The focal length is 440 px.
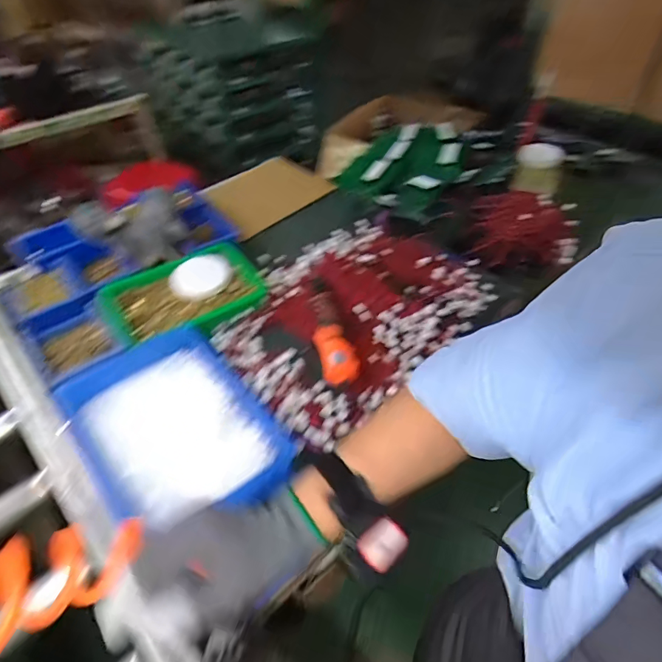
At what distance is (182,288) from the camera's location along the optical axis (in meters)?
1.036

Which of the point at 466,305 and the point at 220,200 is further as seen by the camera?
the point at 220,200

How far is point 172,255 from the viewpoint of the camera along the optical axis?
32.00 inches

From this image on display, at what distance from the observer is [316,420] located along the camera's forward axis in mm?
644

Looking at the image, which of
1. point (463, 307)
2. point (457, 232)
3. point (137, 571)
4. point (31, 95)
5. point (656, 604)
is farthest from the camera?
point (31, 95)

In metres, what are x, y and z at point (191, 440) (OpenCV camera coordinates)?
(-0.181, 0.141, 0.565)

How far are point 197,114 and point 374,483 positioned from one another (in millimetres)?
2537

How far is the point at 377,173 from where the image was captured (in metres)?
1.266

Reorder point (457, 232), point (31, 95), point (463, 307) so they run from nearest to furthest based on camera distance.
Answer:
point (463, 307), point (457, 232), point (31, 95)

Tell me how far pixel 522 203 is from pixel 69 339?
96.7 centimetres

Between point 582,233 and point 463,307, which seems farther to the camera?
point 582,233

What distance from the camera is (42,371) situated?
696 millimetres

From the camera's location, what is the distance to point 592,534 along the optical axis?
0.201 metres

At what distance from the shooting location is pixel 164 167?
5.786 ft

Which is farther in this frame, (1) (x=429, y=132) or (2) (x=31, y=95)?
(2) (x=31, y=95)

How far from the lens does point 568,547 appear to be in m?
0.216

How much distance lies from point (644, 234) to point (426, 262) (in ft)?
2.062

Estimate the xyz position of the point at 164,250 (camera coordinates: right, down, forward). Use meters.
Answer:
(-0.314, -0.152, 0.822)

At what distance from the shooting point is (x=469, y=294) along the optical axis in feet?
2.716

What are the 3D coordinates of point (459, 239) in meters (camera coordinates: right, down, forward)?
(0.296, -0.211, 1.004)

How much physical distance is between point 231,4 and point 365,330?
227.3 centimetres

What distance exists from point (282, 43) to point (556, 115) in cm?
132.2
